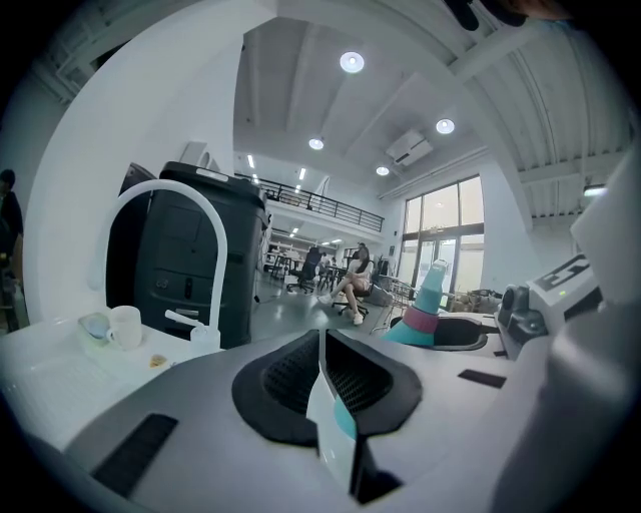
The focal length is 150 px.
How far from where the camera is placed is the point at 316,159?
506.9cm

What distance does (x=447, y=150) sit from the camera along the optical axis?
3355 mm

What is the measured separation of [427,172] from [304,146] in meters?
4.331

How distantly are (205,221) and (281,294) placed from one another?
2.610 m

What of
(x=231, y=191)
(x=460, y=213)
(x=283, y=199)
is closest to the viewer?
(x=231, y=191)

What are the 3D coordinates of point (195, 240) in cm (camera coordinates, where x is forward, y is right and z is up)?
(49.6, -49.6, 6.2)

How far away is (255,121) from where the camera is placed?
146.47 inches

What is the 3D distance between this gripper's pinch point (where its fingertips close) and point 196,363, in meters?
0.090

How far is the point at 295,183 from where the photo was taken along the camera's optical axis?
5762 millimetres

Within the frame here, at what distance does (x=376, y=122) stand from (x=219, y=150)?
4410mm

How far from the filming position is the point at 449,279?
12.409 ft

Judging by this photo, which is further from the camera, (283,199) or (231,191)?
(283,199)

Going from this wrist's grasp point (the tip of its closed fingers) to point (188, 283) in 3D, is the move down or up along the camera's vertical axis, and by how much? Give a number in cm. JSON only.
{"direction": "down", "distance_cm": 5.2}

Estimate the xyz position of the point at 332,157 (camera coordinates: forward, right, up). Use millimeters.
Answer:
(5058, 398, 3699)

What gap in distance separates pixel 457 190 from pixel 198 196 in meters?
6.246

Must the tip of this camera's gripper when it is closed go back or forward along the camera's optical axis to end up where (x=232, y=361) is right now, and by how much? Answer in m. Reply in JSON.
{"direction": "back", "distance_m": 0.051}

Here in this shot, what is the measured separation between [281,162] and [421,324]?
629.0 centimetres

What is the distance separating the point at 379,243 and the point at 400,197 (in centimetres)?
226.7

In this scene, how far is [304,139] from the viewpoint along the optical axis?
4.422 metres

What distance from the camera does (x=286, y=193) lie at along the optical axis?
5.539 m

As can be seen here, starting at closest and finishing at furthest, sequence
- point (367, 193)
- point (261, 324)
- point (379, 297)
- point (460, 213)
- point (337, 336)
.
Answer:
point (337, 336) → point (261, 324) → point (379, 297) → point (460, 213) → point (367, 193)

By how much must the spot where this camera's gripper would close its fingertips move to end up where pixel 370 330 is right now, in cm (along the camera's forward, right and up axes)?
(177.8, 65.4, -94.8)

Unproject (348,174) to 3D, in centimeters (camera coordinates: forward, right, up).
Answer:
(558.5, 106.8, 328.6)

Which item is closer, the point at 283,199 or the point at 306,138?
the point at 306,138

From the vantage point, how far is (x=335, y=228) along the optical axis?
5.975 metres

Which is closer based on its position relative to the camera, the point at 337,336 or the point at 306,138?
the point at 337,336

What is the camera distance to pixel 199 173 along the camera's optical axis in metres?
0.434
